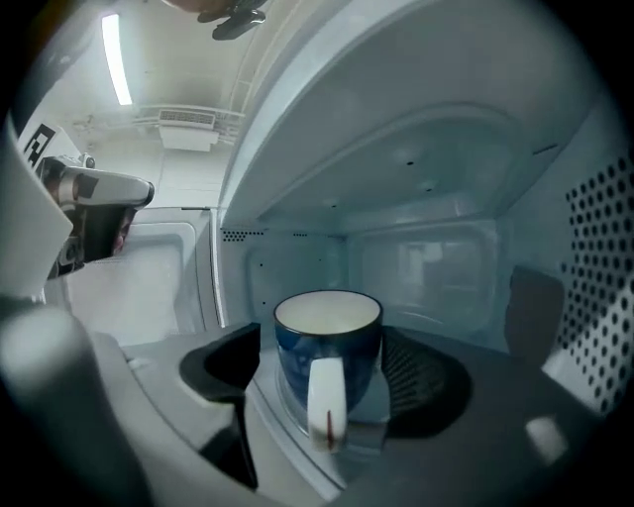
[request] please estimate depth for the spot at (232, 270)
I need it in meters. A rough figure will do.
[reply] 0.21 m.
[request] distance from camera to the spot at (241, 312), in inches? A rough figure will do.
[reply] 9 in.
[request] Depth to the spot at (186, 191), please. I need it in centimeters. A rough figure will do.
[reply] 211 cm.
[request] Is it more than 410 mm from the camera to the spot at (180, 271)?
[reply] No.
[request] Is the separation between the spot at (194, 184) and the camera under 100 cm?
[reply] No.
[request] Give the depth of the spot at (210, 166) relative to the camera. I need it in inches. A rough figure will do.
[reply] 92 in.
